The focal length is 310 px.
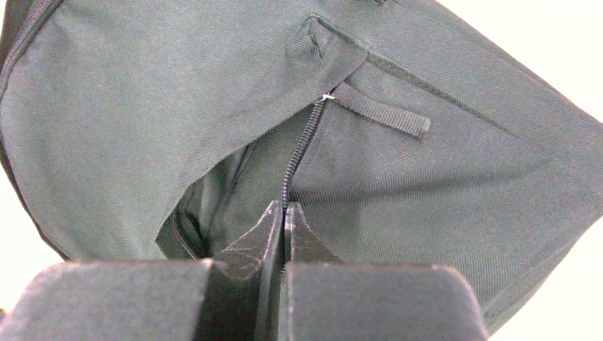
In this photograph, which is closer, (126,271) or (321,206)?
(126,271)

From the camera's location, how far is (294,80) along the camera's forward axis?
19.2cm

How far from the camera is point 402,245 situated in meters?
0.19

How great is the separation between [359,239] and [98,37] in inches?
9.49

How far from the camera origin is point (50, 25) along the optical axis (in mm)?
228

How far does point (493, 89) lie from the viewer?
18.0cm

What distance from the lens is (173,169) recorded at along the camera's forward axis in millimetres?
216

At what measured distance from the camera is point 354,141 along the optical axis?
0.19 m

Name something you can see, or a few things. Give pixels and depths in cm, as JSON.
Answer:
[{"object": "bag", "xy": [441, 185], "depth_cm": 18.5}, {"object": "open pocket slit", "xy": [192, 214], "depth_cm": 21.0}]

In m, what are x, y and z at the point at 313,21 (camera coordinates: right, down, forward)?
(0.009, -0.092, 0.191)

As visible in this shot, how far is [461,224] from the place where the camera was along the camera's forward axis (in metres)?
0.18

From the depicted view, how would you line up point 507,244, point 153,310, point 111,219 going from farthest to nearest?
point 111,219, point 507,244, point 153,310

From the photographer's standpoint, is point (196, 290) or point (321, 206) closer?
point (196, 290)

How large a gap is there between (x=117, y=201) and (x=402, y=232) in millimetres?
210

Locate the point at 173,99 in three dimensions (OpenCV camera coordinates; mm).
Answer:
(-88, -48, 213)

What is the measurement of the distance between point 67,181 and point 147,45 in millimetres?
126

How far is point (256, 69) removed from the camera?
198 mm

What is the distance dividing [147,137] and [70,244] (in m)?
0.11
